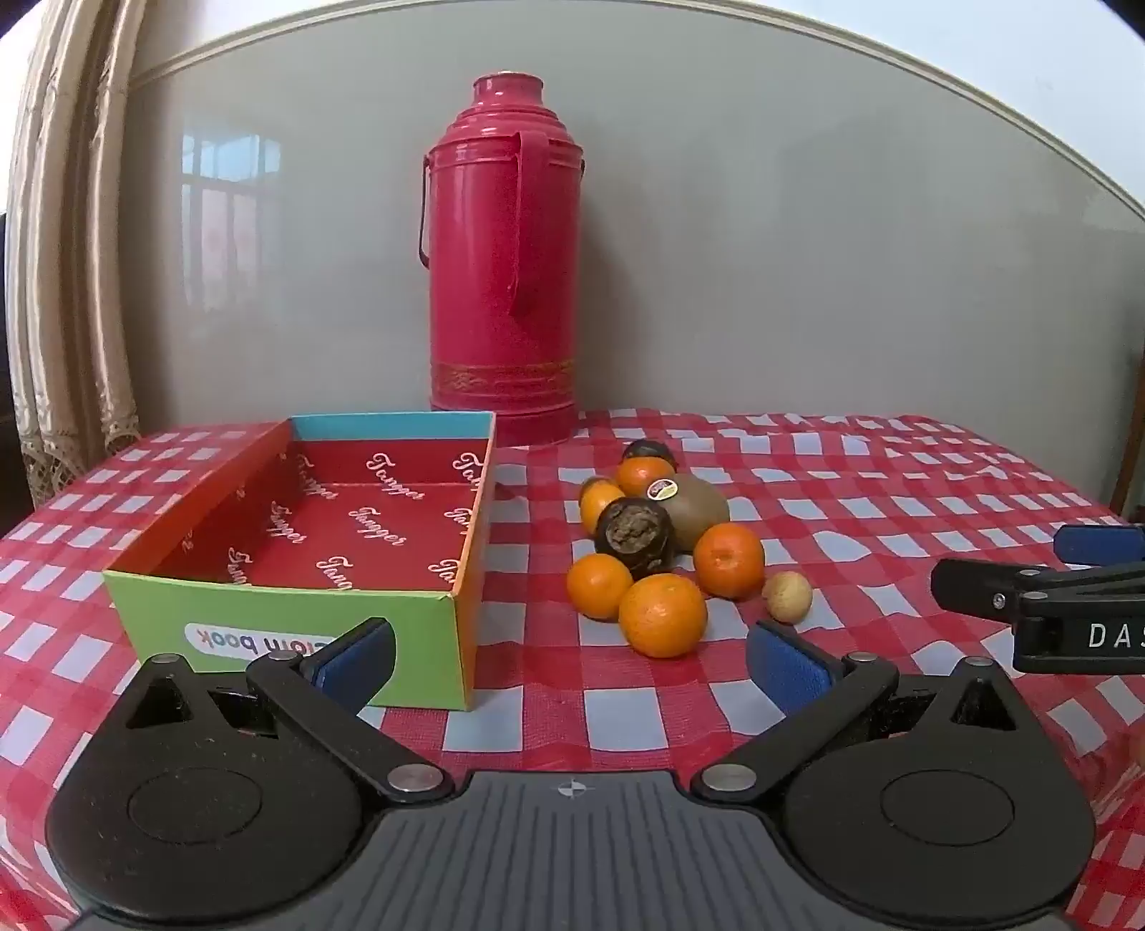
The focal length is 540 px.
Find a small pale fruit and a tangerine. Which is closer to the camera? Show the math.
Small pale fruit: at (788, 593), depth ≈ 24.6 cm
Tangerine: at (662, 615), depth ≈ 22.1 cm
Compare the depths: 22.1 < 24.6
Closer: tangerine
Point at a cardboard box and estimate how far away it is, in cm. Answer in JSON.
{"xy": [340, 521], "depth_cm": 34.2}
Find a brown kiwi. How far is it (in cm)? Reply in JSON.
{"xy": [693, 502], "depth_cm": 30.5}
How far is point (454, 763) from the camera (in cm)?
17.5
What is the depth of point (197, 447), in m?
0.49
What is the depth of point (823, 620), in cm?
25.5
